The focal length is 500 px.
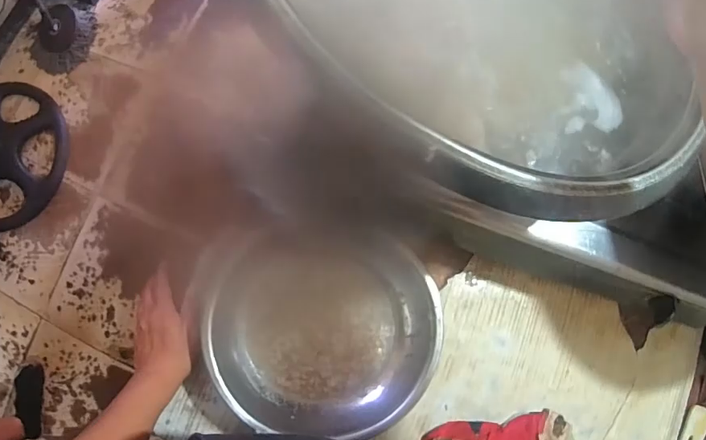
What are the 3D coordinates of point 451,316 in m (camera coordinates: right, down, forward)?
(0.121, 0.118, 0.589)

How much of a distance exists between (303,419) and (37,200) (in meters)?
1.23

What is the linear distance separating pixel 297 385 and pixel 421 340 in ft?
0.48

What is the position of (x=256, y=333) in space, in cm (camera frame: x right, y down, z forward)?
(-10.6, 13.0, 54.3)

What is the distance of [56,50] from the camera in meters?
1.37

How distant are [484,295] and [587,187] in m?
0.32

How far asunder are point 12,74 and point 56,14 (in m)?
0.26

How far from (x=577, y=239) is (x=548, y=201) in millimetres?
240

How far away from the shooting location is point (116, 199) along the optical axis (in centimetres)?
136.6

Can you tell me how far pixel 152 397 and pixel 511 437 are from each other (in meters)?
0.42

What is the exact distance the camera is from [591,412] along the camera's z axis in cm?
59.6

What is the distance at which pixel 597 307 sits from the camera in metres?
0.62

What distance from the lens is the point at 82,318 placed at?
49.36 inches

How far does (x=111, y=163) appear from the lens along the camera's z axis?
4.640 ft

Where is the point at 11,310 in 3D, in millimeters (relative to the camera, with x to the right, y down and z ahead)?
(-1008, 308, 1224)

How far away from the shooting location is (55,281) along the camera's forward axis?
126.1cm

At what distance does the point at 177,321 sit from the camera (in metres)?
0.51

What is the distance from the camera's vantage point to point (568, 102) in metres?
0.42
